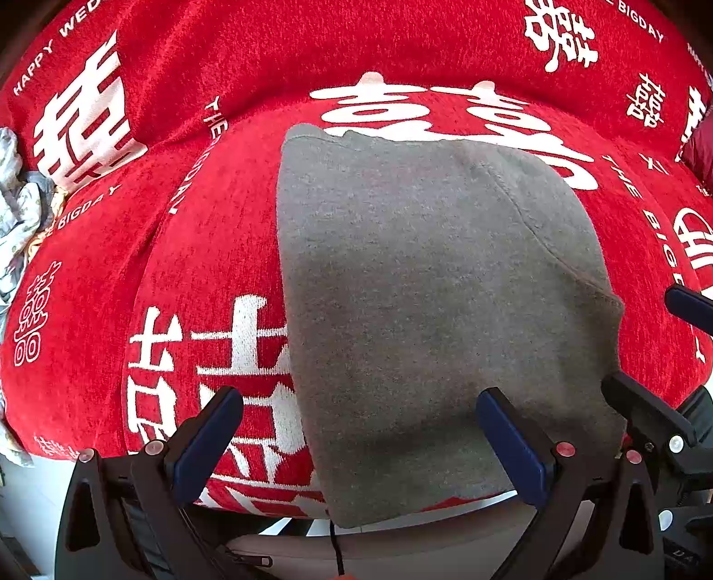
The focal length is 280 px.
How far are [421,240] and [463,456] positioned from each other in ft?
0.383

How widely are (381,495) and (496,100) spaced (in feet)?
1.741

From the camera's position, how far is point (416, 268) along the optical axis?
0.146 meters

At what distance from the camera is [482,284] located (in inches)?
5.47

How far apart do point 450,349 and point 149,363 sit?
9.40 inches

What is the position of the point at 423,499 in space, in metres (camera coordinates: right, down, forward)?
(0.035, 0.108, 0.114)

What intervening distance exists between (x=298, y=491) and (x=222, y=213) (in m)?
0.250

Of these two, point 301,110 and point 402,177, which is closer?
point 402,177

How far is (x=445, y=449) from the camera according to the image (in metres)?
0.115

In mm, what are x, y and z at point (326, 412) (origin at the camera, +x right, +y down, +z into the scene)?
(-15, 58, 126)

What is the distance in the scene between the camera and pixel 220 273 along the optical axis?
0.686 feet

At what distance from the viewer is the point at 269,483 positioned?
16.1cm

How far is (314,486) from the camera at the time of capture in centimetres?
15.8

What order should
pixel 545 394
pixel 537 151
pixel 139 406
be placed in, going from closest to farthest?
pixel 545 394, pixel 139 406, pixel 537 151

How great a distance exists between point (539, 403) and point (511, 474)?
2.36 inches

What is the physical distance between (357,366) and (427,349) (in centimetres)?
3.4

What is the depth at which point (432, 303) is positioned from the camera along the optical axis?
0.137 meters

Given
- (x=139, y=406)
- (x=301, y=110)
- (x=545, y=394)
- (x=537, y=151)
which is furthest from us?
(x=301, y=110)

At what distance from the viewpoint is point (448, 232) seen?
0.507ft

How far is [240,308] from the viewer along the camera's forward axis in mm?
191

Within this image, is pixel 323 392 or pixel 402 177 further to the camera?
pixel 402 177

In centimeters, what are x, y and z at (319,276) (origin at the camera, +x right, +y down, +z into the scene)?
(-2.0, -0.7, 14.9)

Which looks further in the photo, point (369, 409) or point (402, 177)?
point (402, 177)
